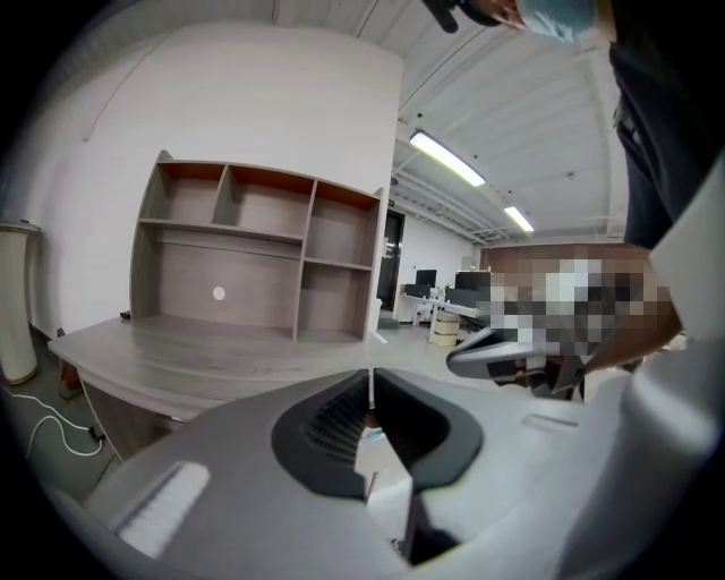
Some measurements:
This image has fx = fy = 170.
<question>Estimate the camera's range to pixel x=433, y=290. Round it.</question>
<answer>~308 cm</answer>
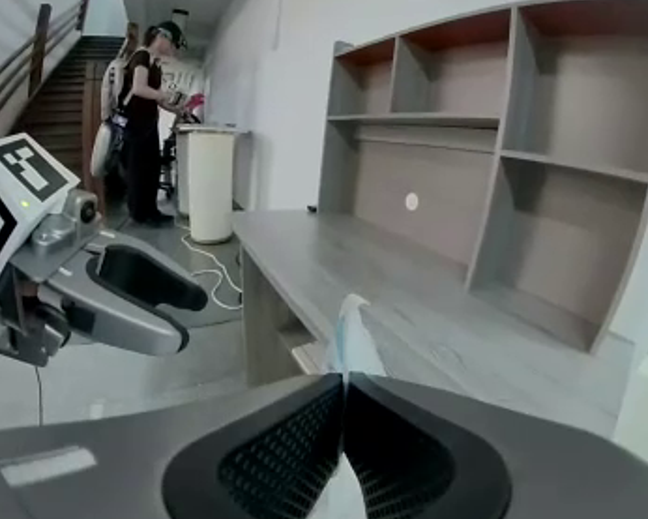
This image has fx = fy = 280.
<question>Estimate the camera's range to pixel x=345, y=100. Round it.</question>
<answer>~86 cm</answer>
